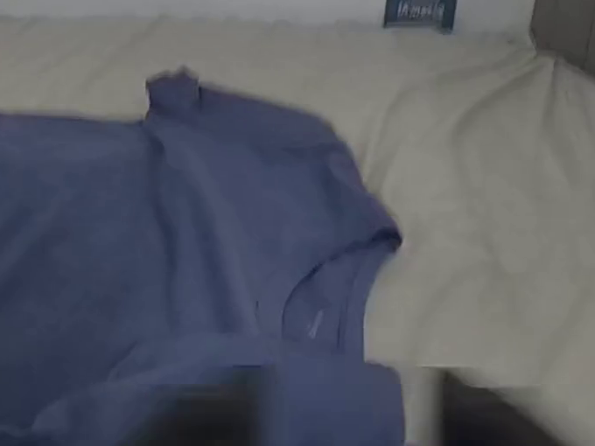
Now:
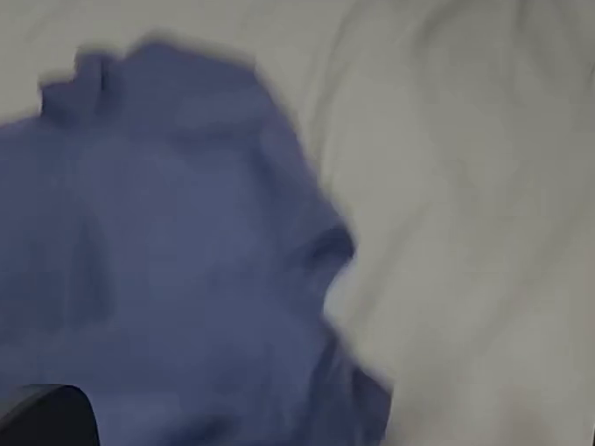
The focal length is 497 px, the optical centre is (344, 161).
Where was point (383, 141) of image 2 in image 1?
[424, 216]
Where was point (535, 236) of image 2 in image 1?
[551, 308]
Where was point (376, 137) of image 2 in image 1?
[418, 212]
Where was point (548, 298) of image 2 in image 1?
[561, 360]
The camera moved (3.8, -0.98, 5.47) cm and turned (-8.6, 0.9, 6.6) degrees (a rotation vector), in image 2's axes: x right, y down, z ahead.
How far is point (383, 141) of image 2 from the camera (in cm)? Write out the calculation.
Same point in image 1: (424, 216)
Lens distortion: small
With the camera's turn undone = (424, 216) rotated by (8.6, -0.9, -6.6) degrees = (417, 132)
Parallax in x = 417 − 383 = 34 px
Pixels from centre = 417 − 344 = 73 px
Depth = (focal length × move right − pixels from centre × move ahead) ÷ parallax = (497 × 3.8 − 73 × 5.47) ÷ 34 = (1888.6 − 399.31) ÷ 34 = 1489.29 ÷ 34 = 43.8 cm
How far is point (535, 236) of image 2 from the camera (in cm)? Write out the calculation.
Same point in image 1: (551, 308)
Lens distortion: too large to triangulate
Depth by eye ≈ 33.5 cm
